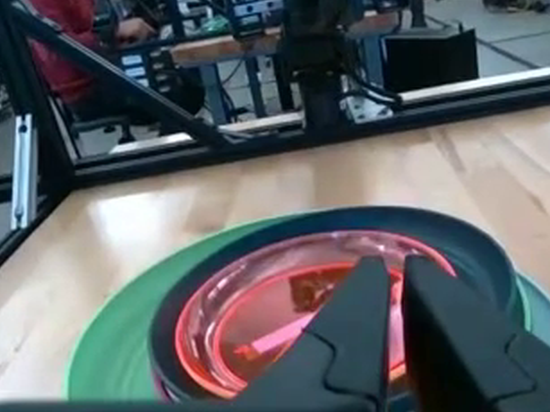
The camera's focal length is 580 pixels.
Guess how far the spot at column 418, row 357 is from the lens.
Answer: 0.09 metres
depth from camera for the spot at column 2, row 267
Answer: 0.62 metres
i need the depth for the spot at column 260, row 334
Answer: 0.31 metres
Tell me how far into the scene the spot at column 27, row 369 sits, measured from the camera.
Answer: 0.43 metres
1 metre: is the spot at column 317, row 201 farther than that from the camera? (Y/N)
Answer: N
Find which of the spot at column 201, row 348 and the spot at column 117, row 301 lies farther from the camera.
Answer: The spot at column 117, row 301
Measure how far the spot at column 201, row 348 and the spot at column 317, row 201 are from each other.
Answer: 0.32 metres
